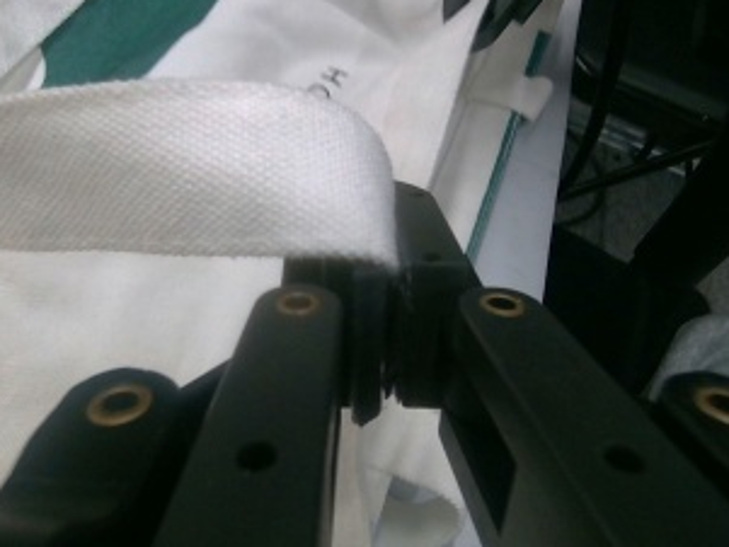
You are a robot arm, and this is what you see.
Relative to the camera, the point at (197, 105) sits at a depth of 0.077 metres.
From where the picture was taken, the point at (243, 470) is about 0.051 metres away.
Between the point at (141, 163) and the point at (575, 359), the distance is 0.068 metres.
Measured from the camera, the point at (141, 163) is 0.079 metres away.
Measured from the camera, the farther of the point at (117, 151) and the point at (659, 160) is the point at (659, 160).
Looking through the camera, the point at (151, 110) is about 0.076 metres away.
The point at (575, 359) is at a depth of 0.068 metres.
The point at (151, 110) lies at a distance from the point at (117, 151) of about 0.009 metres.
